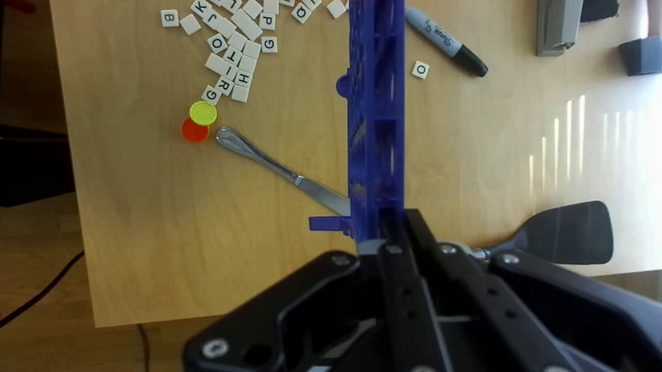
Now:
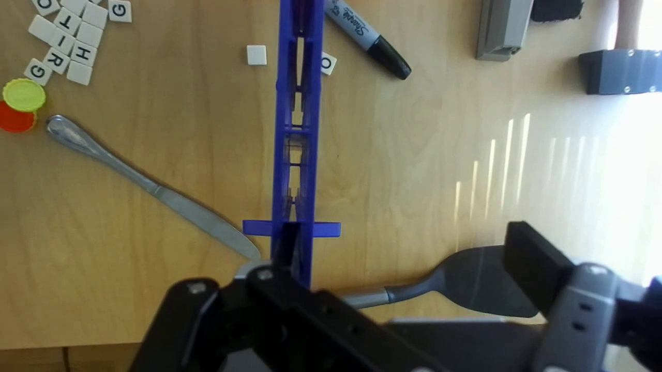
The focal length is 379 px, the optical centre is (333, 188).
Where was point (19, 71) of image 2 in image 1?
[198, 95]
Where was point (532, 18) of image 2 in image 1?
[581, 19]
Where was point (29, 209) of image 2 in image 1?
[202, 202]
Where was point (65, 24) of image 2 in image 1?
[231, 57]
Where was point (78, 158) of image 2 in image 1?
[238, 159]
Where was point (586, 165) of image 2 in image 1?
[635, 134]
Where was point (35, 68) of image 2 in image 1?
[209, 92]
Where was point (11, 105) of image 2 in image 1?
[195, 120]
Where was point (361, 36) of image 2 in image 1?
[448, 46]
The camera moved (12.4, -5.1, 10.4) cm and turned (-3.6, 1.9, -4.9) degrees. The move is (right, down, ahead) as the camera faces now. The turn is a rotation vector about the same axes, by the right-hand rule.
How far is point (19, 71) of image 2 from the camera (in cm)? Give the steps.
Match in image 1: (198, 95)
Lens distortion: small
Corrected for the turn = (198, 95) rotated by (3.6, -1.9, 4.9) degrees = (191, 56)
Shift in x = 191 - 19 = 172 px
Pixels from centre = 191 - 333 = -142 px
Depth = (focal length · move right - pixels from centre · move ahead) / shift = (379 · 12.4 - (-142) · 10.4) / 172 = (4699.6 - (-1476.8)) / 172 = 6176.4 / 172 = 35.9 cm
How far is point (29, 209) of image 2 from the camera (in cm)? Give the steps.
Match in image 1: (202, 202)
Lens distortion: small
Corrected for the turn = (202, 202) rotated by (3.6, -1.9, 4.9) degrees = (188, 166)
Shift in x = 188 - 29 = 159 px
Pixels from centre = 188 - 333 = -145 px
Depth = (focal length · move right - pixels from centre · move ahead) / shift = (379 · 12.4 - (-145) · 10.4) / 159 = (4699.6 - (-1508)) / 159 = 6207.6 / 159 = 39.0 cm
